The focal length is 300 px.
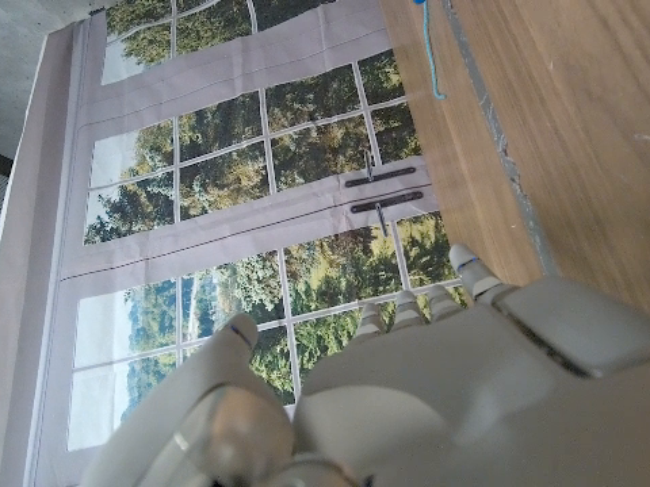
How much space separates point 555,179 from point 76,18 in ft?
4.041

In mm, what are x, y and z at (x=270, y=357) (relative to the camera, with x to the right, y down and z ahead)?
(-87, 171, 492)

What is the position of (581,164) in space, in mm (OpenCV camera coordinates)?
(134, -38, 149)

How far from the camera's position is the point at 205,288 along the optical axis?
553mm

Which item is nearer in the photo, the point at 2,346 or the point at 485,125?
the point at 485,125

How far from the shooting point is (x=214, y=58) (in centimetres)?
71.2

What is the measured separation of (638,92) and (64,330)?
799 mm

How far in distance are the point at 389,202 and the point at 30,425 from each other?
2.342 feet

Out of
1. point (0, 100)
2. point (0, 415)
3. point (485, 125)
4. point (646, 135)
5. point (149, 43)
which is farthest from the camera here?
point (0, 100)

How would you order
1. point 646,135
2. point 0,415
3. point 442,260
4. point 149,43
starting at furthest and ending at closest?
point 149,43 → point 0,415 → point 442,260 → point 646,135

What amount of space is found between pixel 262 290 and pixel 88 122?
0.596m

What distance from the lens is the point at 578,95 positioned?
14.3cm

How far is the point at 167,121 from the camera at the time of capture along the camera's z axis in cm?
69.3

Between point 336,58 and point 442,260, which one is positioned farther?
point 336,58

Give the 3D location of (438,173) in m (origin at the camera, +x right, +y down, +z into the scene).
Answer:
(0.173, -0.097, 0.448)

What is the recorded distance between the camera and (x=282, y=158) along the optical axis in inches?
23.22

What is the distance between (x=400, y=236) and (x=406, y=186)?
8.5 centimetres

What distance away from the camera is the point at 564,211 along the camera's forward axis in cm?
17.1

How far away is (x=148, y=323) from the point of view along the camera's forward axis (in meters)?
0.560

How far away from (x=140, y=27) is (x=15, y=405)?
2.628 ft

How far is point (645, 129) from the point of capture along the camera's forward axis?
111 millimetres

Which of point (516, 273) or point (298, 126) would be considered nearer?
point (516, 273)

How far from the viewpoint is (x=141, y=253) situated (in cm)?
60.7
